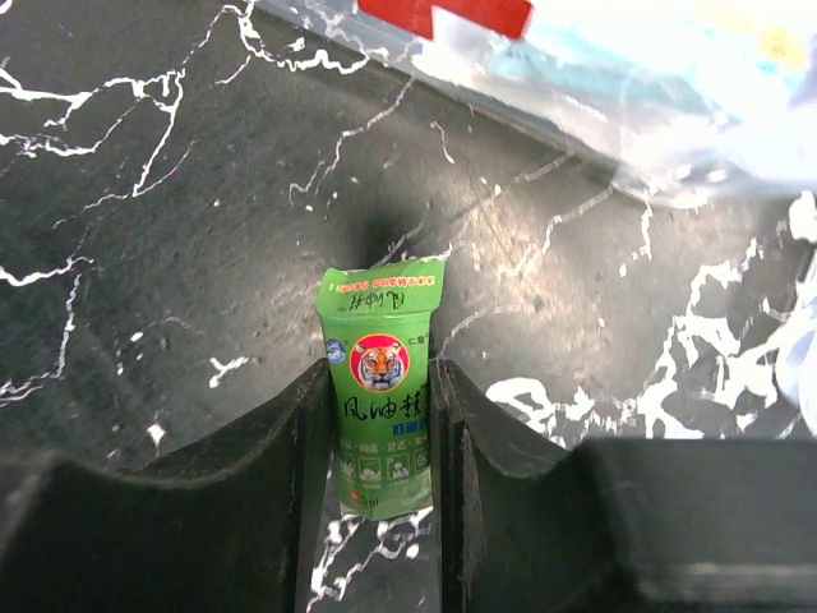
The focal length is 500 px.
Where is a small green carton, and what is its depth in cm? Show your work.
Pixel: (375, 312)
Endpoints: (367, 516), (381, 267)
Apparent size = sqrt((381 - 367)^2 + (516 - 267)^2) = 249 px
Real size ≈ 6.6 cm
Depth = focal length * real size / apparent size = 500 * 6.6 / 249 = 13.3 cm
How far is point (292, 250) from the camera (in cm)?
16.0
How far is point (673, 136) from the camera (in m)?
0.115
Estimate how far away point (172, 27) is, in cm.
14.9
